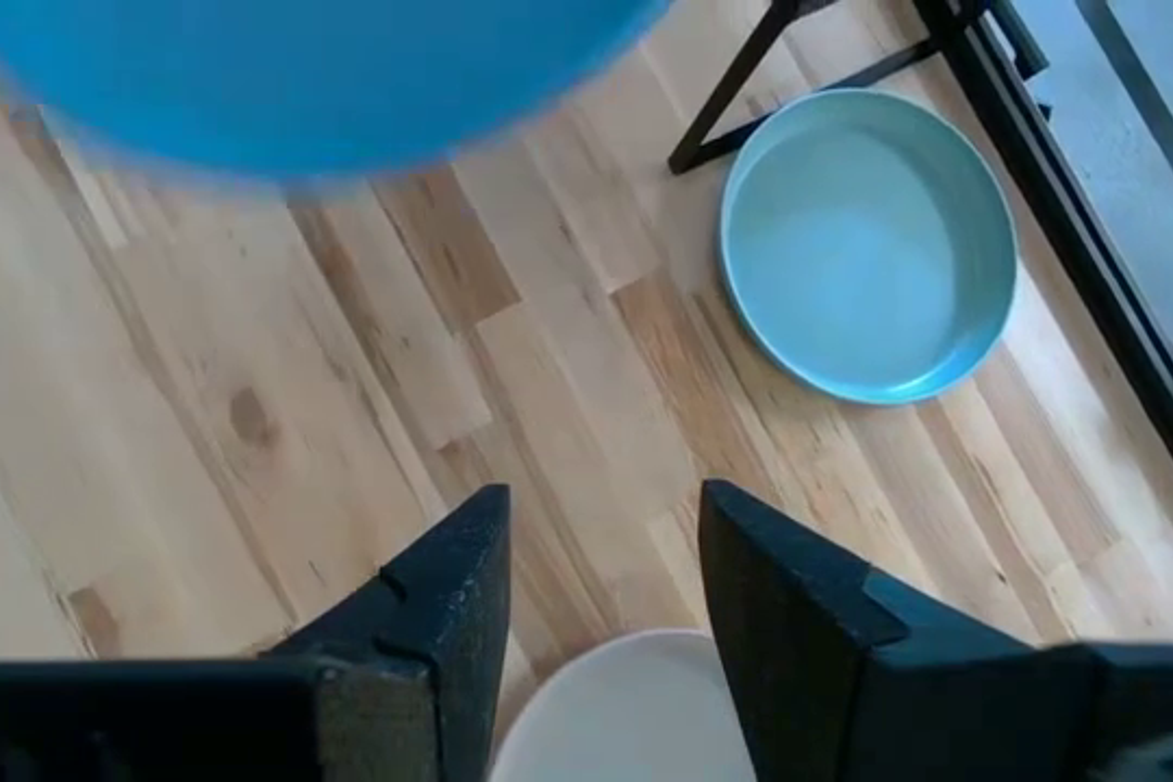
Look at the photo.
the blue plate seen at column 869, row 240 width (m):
0.180
